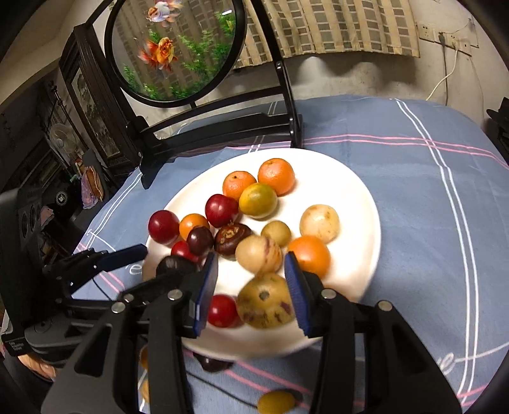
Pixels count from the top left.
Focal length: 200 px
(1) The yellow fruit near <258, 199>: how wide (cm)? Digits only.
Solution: 3.9
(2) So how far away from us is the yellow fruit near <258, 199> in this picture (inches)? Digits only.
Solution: 8.1
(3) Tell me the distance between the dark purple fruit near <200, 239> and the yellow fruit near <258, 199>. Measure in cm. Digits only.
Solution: 7.2
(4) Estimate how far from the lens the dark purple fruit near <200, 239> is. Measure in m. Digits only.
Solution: 0.181
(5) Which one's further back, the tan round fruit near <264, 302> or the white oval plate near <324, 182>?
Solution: white oval plate
